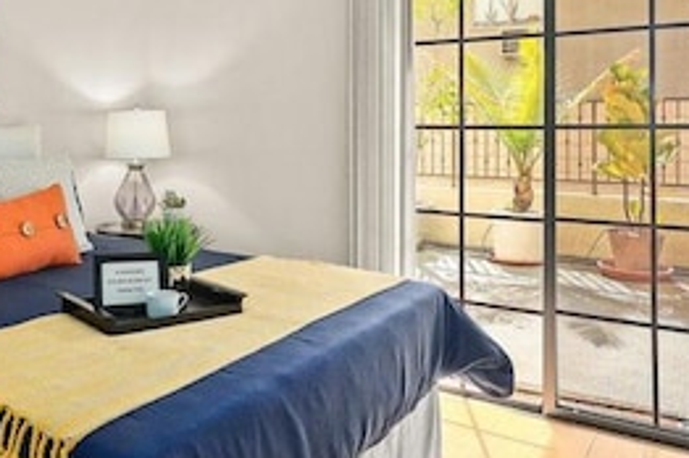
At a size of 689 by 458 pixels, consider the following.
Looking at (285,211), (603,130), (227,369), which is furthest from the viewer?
(285,211)

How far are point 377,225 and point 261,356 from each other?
1.77 m

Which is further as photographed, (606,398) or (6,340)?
(606,398)

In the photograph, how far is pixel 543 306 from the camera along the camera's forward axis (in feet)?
11.0

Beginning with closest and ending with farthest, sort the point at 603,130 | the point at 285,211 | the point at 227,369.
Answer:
the point at 227,369
the point at 603,130
the point at 285,211

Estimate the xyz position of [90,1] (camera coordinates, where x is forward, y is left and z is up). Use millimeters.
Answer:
(3676, 1399, 1253)

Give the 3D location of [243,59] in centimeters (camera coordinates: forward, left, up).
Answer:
(385, 57, 94)

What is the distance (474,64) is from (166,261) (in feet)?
6.35

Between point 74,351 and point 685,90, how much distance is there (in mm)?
2510

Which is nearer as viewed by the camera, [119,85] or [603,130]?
[603,130]

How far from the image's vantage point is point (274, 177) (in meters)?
3.82

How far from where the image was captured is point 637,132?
3117mm

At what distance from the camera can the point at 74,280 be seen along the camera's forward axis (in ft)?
7.86

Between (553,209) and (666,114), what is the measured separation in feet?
1.88

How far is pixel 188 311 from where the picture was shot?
6.60 ft

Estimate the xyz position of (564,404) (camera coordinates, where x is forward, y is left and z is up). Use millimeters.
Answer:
(3469, -905, -727)

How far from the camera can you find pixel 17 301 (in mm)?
2088

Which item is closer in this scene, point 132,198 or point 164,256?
point 164,256

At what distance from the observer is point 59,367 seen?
5.15 feet

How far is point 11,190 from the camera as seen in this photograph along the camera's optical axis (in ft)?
8.72

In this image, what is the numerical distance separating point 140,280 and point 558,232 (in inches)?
77.9

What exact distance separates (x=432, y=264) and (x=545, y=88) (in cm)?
102

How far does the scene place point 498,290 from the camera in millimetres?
3628
